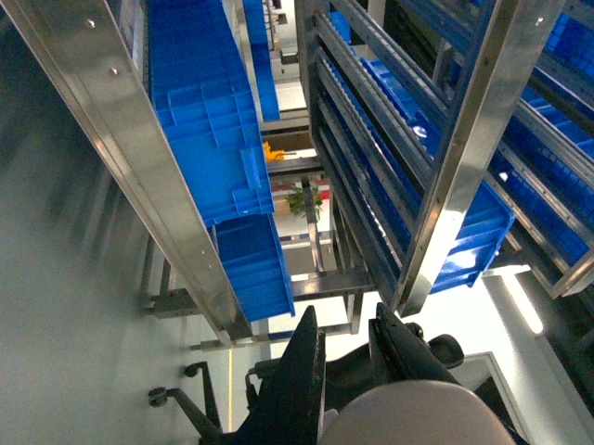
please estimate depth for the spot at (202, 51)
622 mm
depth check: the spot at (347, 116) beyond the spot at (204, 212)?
Yes
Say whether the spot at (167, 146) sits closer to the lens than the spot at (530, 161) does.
Yes
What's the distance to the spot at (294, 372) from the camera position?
75 mm
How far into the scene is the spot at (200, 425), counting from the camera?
1185 mm
